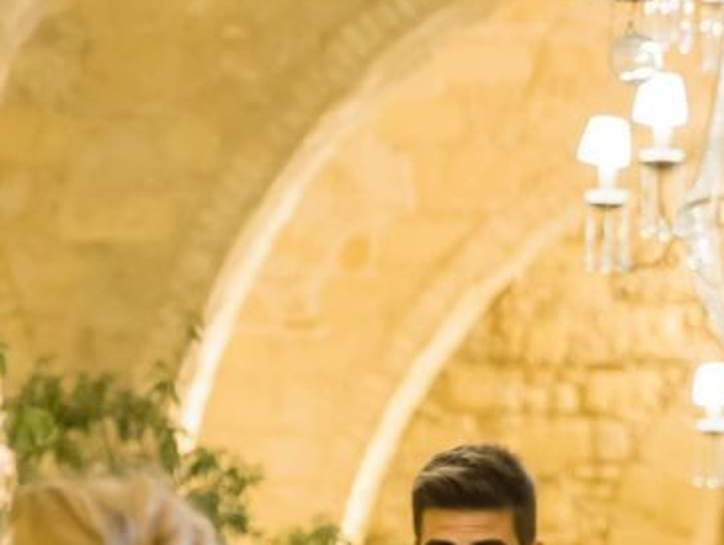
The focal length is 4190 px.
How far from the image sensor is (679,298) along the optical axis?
21.9 meters

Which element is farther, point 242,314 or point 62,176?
point 242,314

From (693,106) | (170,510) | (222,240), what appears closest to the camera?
(170,510)

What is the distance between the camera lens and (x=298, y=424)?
743 inches

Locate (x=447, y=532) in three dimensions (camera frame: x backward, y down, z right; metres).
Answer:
(-4.91, 0.30, 0.10)

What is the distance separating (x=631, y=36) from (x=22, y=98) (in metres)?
6.52

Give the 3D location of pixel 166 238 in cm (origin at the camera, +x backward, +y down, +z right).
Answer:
(-1390, -11, -65)

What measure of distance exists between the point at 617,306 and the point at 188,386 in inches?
326

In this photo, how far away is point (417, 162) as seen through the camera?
18973mm

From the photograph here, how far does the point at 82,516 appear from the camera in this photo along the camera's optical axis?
283 centimetres

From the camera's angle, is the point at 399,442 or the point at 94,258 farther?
the point at 399,442

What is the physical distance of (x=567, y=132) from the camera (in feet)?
60.9

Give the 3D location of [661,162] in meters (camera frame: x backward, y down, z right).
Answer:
(-12.21, -0.32, 0.87)

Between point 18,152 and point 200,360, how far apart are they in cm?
116

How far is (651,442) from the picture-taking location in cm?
2177

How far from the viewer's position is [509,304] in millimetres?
21804

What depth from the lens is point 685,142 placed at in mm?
19829

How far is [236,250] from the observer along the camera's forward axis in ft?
45.1

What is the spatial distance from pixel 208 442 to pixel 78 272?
459 centimetres

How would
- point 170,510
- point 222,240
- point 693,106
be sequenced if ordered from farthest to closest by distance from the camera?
point 693,106, point 222,240, point 170,510

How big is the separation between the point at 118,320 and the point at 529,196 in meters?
5.28

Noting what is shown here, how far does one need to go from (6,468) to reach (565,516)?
647 centimetres

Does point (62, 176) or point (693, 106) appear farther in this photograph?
point (693, 106)
